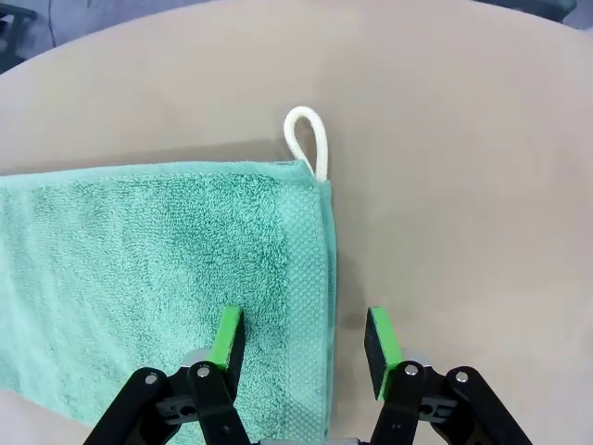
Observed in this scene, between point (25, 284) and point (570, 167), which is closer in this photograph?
point (570, 167)

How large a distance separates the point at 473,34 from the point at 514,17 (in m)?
0.034

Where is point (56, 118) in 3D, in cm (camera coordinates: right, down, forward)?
(-14.4, -6.6, 15.5)

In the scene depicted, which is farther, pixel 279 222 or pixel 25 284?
pixel 25 284

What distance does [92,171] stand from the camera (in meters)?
0.154

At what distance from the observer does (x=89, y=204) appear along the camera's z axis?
157 millimetres

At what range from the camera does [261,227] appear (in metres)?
0.147

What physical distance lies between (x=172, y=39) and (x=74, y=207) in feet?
0.346

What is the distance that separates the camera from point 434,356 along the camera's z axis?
163mm

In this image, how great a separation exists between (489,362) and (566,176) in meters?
0.114

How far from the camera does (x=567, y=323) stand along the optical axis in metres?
0.153

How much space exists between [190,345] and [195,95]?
12.4 cm

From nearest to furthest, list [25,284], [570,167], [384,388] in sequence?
[384,388]
[570,167]
[25,284]

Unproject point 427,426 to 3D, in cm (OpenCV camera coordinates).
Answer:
(7.9, 12.1, 17.0)

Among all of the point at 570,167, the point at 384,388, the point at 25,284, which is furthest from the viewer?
the point at 25,284

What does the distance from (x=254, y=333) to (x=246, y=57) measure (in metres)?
0.128

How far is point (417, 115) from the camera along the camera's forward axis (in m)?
0.142

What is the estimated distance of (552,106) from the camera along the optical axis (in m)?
0.134

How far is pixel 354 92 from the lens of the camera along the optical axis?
0.143m

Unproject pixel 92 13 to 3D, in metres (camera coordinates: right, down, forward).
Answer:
(-0.827, -0.866, 0.958)

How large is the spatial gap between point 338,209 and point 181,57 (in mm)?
109

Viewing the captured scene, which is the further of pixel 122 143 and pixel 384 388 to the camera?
pixel 122 143

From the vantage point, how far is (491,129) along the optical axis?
0.140 metres
